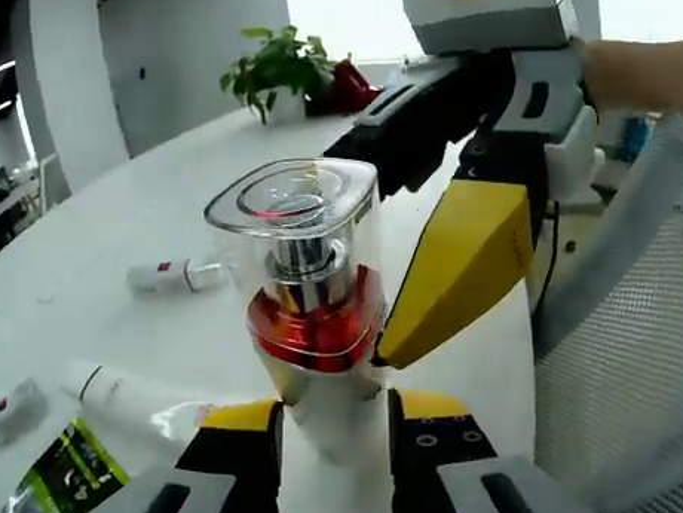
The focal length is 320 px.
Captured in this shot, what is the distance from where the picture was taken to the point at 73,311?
11.37 inches

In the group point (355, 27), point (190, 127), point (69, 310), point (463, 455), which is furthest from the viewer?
point (190, 127)

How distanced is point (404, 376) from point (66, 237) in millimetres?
702

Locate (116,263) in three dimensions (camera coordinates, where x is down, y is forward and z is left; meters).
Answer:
(0.013, 0.369, 0.322)

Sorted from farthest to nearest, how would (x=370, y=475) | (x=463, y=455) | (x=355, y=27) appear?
(x=355, y=27), (x=370, y=475), (x=463, y=455)

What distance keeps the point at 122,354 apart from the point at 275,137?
710 millimetres

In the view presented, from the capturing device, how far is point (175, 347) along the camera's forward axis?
24.4cm

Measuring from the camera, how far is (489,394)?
0.184 m

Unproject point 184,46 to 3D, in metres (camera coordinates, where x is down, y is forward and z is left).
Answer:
(-1.910, 2.147, 1.420)

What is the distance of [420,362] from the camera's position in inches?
8.51

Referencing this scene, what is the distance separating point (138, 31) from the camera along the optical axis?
2080 mm

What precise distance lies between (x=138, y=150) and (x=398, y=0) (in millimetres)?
3048

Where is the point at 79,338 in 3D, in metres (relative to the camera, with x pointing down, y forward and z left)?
(0.094, 0.251, 0.290)

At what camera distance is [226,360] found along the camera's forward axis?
0.232 m

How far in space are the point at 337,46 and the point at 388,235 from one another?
2257mm

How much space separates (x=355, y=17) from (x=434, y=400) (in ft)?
8.167

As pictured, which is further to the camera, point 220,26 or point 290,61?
point 220,26

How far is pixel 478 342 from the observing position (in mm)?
221

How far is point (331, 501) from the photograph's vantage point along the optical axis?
140mm

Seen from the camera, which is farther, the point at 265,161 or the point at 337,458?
the point at 265,161

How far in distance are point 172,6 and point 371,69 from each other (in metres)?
2.019

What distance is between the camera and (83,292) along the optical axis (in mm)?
320
